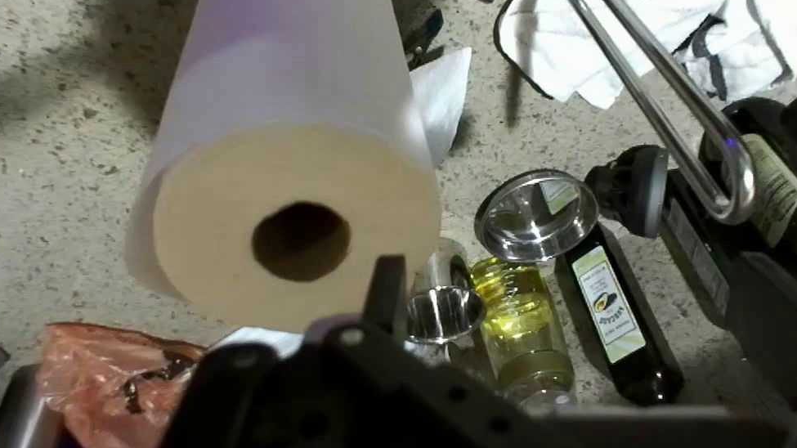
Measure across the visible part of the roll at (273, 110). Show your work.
Actual size ≈ 12.0 cm
Edge pixels: (174, 79), (430, 159)
Apparent size = √((430 - 174)² + (159 - 79)²) = 268 px
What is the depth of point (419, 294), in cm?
67.5
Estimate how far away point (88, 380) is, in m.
0.685
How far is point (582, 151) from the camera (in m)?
0.638
